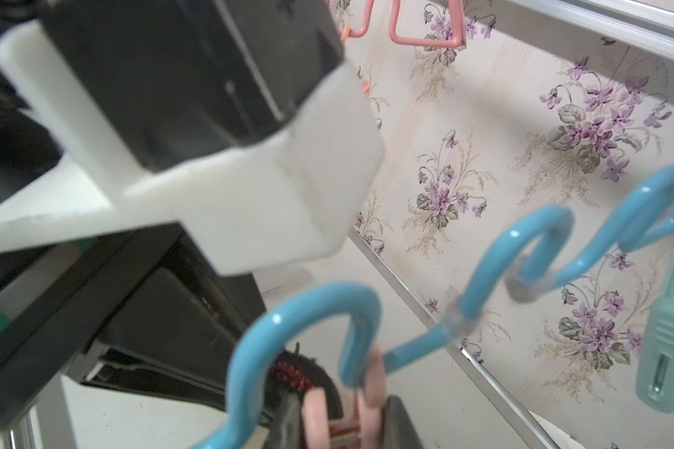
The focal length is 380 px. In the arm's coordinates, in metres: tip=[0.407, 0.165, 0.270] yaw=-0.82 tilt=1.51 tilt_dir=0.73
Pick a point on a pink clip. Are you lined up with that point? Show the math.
Pink clip: at (342, 441)
Where the gripper would land, going straight down: (339, 417)
Gap right in the image: about -0.001 m
Gap up in the image: about -0.007 m
Image right, in the arm's axes = (cos(yaw), sin(yaw)) = (cos(-0.82), sin(-0.82)) = (0.682, -0.731)
Image up, in the arm's axes = (-sin(yaw), cos(yaw)) = (0.731, 0.682)
Move = gap right * image right + gap up * image up = -0.001 * (0.682, -0.731) + (-0.007) * (0.731, 0.682) = (-0.006, -0.004) m
Goal = tip + move = (0.407, 0.165) + (-0.006, -0.004) = (0.401, 0.161) m
Distance to move = sqrt((-0.006)^2 + (-0.004)^2) = 0.007 m
Lined up (within 0.02 m)? 0.007 < 0.02, so yes
